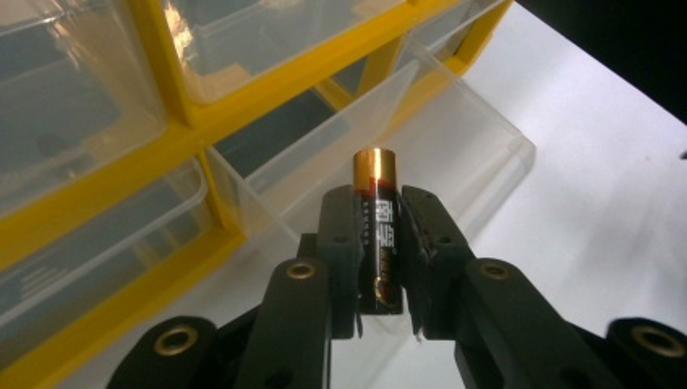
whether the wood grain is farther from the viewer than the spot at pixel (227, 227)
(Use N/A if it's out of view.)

N/A

Which is nearer to the camera, would you say: the spot at pixel (626, 68) or the battery? (Use N/A if it's out of view.)

the battery

